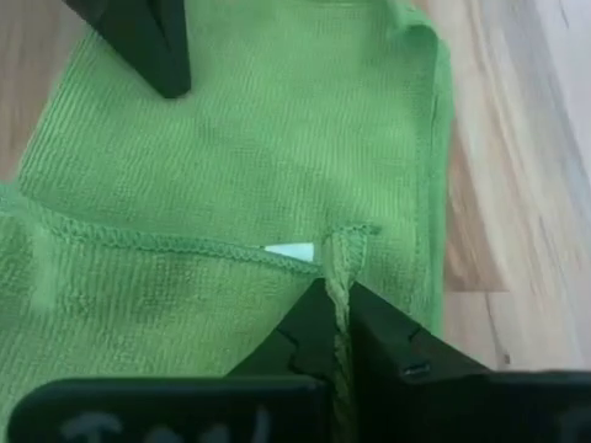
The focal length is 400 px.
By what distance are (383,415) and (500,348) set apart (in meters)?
0.094

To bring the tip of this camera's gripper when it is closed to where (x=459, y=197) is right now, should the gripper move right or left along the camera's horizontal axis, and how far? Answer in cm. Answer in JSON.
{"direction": "right", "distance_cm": 5.5}

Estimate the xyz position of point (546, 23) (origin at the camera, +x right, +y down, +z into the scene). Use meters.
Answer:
(0.126, -0.099, 0.200)

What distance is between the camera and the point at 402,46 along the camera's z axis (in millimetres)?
179

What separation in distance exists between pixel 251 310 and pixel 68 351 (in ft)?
0.186

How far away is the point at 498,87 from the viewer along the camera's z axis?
0.182m

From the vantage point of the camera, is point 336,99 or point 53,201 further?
point 336,99

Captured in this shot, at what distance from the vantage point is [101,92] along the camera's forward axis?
15.4 centimetres

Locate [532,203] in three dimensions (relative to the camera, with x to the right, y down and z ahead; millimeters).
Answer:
(97, -7, 162)

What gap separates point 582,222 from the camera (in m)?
0.162

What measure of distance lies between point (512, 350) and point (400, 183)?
2.83 inches

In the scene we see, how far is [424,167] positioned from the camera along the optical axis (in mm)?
159

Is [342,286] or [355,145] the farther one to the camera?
[355,145]

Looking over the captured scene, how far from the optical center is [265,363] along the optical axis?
6.1 cm

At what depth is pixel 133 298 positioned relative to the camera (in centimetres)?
12.7

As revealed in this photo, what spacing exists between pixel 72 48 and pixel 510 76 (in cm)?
19.4

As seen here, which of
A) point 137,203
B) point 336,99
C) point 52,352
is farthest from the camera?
point 336,99

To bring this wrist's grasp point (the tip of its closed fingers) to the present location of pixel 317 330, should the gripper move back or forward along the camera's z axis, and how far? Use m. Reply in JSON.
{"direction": "back", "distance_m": 0.036}

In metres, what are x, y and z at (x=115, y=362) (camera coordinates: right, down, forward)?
(-0.055, 0.043, 0.121)

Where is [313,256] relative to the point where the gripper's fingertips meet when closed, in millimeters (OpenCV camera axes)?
(-4, -7, 31)

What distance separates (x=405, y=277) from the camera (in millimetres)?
140

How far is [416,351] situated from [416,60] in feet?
0.488

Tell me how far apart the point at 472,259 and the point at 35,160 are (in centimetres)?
16.3

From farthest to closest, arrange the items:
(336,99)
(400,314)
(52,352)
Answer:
1. (336,99)
2. (52,352)
3. (400,314)

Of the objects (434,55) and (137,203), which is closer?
(137,203)

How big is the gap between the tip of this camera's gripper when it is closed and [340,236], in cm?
3.6

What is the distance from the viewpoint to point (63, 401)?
0.034 metres
